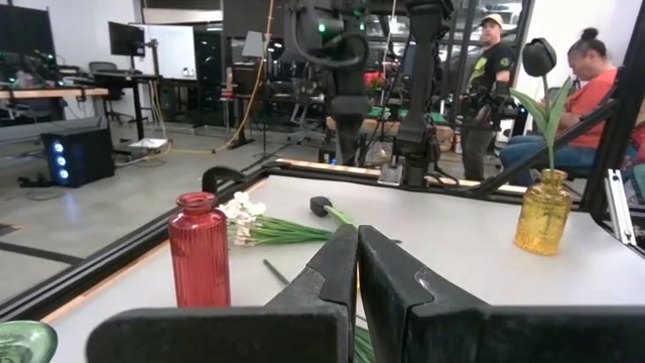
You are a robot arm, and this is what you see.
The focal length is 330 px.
Query: If the red vase located at <198, 226> were picked up and set down at the green vase located at <27, 337>, which way would it have moved across the image: left or right?
Result: Left
Query: The green vase located at <27, 337> stays put; to reach it, must the red vase located at <198, 226> move farther from the camera or closer to it?
Result: Closer
Query: Assuming the red vase located at <198, 226> stays put, should the green vase located at <27, 337> be carried down or up in the picture to reach it?
Result: Up
